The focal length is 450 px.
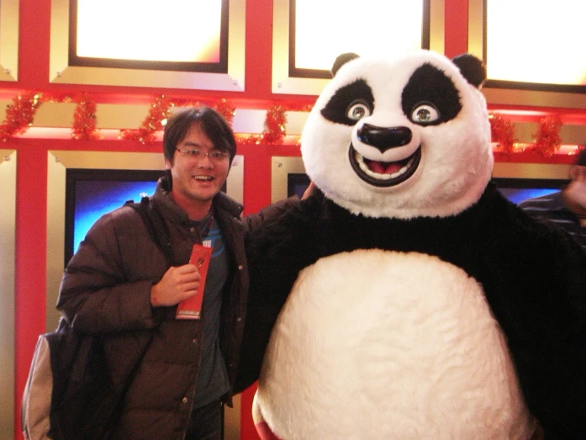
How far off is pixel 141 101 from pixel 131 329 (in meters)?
1.36

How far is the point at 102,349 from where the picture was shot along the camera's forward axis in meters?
1.33

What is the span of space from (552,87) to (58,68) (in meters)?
2.59

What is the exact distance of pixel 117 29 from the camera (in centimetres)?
221

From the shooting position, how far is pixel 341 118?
109cm

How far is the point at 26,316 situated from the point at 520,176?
2.64 m

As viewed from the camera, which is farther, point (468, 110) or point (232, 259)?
point (232, 259)

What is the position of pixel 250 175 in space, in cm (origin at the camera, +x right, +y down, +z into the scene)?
(-21, -23, 230)

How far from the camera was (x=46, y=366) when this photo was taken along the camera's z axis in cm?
124

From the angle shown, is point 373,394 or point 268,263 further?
point 268,263

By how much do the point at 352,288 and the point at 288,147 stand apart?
4.53 feet

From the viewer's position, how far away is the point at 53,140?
2194 mm

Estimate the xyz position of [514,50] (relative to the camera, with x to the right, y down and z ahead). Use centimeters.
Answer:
(123, -94, 247)

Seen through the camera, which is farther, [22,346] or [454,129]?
[22,346]

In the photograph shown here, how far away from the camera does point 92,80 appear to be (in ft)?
7.23

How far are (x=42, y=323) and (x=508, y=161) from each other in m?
2.54

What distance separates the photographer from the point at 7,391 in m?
2.15

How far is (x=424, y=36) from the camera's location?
2.38 meters

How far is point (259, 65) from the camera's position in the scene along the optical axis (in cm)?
230

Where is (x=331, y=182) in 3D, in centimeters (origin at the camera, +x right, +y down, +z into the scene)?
(10, -9, 111)

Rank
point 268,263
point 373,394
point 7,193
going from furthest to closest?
point 7,193, point 268,263, point 373,394

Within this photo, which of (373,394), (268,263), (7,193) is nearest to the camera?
(373,394)

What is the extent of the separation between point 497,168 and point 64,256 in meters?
2.26
